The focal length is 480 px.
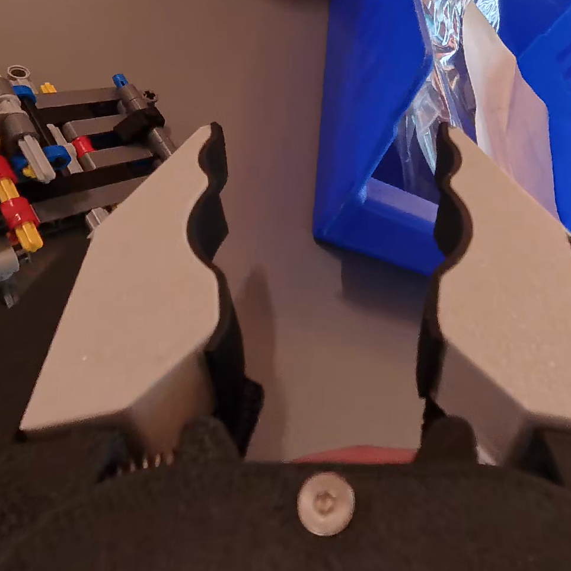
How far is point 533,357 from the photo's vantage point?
7.0 cm

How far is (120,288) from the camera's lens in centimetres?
8.4

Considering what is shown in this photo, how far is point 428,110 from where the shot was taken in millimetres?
177

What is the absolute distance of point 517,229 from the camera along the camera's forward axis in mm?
88

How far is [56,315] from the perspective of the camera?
0.081 meters

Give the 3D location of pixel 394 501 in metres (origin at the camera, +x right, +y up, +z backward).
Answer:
(0.012, -0.021, -0.055)

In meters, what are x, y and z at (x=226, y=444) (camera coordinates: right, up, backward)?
(-0.007, -0.018, -0.065)

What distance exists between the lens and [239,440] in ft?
0.545

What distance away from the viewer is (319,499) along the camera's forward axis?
58 mm

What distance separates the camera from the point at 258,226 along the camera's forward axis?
20.6cm

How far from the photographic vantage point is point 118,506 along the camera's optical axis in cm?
5.7
